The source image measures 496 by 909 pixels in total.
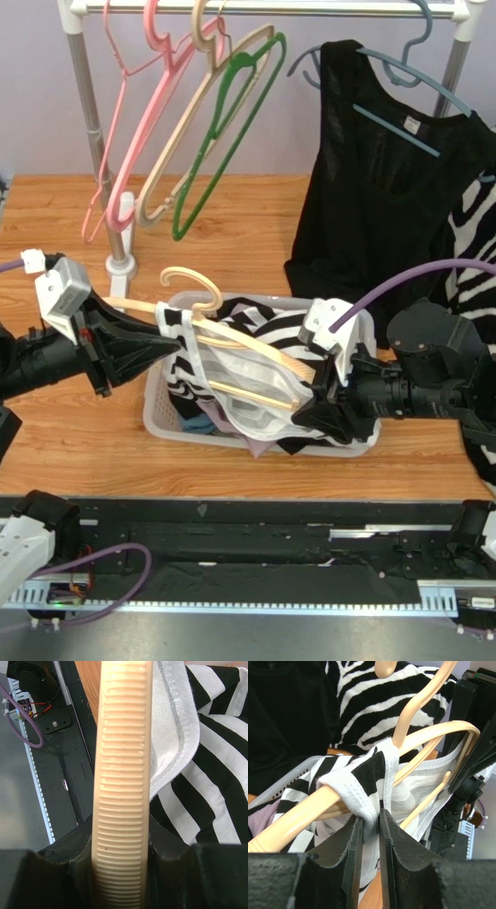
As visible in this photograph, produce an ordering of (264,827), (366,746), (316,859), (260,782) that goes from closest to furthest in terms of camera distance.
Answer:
1. (316,859)
2. (264,827)
3. (260,782)
4. (366,746)

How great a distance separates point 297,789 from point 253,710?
0.796ft

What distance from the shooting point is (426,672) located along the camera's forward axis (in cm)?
67.5

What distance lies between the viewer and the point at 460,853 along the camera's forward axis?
1.845 feet

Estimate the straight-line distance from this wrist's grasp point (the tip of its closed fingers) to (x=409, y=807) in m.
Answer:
0.06

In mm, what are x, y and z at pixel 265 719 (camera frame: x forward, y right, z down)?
(494, -236, -145)

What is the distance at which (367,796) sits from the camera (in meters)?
0.12

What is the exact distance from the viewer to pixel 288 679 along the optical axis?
462mm

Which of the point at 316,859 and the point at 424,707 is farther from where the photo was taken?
the point at 424,707

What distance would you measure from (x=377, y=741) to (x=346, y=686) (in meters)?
0.18

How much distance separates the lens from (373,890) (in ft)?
1.54

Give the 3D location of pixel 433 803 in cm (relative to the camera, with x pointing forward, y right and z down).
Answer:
(24.9, 6.9, 2.0)

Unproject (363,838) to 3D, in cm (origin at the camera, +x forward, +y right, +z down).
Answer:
(13.5, -0.5, 3.2)

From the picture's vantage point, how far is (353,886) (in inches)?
3.23

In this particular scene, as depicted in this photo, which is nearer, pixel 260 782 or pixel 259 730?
pixel 259 730

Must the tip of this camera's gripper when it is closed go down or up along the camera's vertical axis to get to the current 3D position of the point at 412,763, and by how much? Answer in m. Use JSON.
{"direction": "up", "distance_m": 0.036}

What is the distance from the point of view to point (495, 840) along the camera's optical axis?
618mm

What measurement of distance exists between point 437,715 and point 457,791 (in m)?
0.27

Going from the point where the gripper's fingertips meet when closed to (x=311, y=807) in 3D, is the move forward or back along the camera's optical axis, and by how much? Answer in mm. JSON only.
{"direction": "back", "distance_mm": 41}

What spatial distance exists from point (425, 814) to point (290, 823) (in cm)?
17.2

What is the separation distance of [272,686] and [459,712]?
0.39 metres

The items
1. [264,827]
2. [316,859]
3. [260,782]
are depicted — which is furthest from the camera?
[260,782]

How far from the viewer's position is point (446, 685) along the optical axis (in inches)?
26.89

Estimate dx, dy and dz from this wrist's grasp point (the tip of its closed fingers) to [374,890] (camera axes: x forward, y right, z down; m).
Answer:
(0.321, 0.006, 0.203)

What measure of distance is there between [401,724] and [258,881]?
0.367ft

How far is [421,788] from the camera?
21.5cm

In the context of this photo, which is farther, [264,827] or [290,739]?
[290,739]
